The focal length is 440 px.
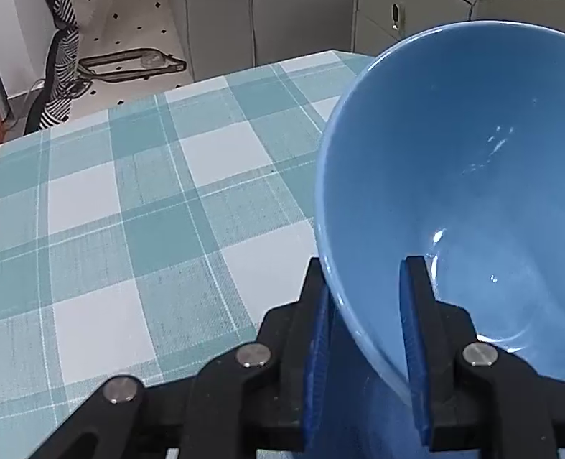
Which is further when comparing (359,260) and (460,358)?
(359,260)

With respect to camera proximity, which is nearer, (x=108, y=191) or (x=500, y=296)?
(x=500, y=296)

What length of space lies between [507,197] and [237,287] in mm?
208

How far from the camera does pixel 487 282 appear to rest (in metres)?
0.18

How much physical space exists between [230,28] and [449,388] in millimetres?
1201

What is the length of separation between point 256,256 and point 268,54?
3.333 feet

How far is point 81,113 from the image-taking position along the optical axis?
1.26 m

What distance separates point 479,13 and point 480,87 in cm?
56.6

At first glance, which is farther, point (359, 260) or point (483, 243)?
point (483, 243)

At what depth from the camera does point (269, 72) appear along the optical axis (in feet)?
1.71

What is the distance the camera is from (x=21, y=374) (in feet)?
0.93

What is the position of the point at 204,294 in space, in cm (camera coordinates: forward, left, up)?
(32.8, 5.9, -5.0)

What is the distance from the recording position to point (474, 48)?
6.13 inches

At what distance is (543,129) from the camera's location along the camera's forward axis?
0.17 meters

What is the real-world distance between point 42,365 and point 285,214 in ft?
0.78

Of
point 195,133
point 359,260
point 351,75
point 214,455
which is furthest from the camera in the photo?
point 351,75

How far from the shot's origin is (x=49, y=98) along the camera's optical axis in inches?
50.49

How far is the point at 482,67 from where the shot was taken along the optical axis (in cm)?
16.1

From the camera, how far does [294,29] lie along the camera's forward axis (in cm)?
116.2

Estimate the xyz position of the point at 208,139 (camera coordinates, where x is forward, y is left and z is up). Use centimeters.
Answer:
(44.2, 7.7, 8.9)

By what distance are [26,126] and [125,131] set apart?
985mm

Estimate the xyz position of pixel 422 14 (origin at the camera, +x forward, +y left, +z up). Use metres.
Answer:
(0.734, -0.258, 0.406)

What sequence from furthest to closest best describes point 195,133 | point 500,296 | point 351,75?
1. point 351,75
2. point 195,133
3. point 500,296
